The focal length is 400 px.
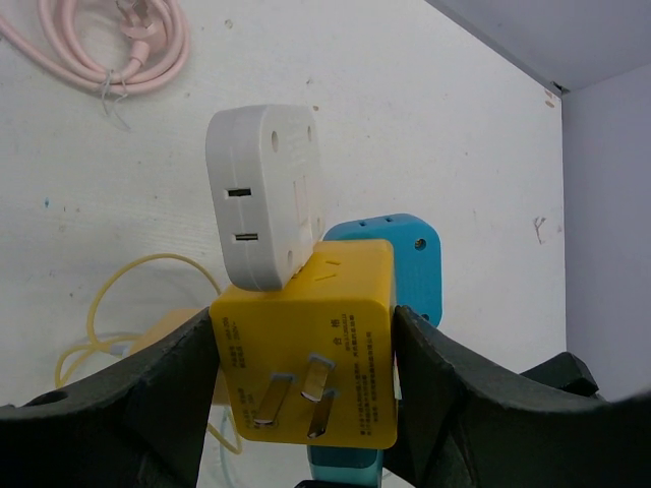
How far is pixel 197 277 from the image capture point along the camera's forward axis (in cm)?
31.8

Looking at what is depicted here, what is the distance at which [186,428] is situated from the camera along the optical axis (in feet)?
0.34

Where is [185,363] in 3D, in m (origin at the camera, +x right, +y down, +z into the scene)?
(-0.039, 0.031, 0.105)

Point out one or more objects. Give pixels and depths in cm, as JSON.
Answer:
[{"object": "yellow socket cube", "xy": [306, 316], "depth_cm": 12.6}]

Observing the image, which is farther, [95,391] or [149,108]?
[149,108]

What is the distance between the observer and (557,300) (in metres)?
0.67

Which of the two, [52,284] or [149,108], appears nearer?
[52,284]

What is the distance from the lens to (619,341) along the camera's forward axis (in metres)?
0.66

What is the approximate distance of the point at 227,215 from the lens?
0.11m

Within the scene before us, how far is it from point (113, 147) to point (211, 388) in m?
0.23

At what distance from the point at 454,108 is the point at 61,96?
449 millimetres

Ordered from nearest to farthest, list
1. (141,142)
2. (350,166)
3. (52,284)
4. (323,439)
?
(323,439) → (52,284) → (141,142) → (350,166)

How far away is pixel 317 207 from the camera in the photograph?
0.16 metres

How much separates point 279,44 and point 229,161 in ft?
1.06

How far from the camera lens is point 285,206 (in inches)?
4.87

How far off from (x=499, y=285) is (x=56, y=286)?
1.717ft

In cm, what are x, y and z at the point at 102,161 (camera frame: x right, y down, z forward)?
(-16.6, -6.2, 28.4)

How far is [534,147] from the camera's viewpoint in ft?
2.16
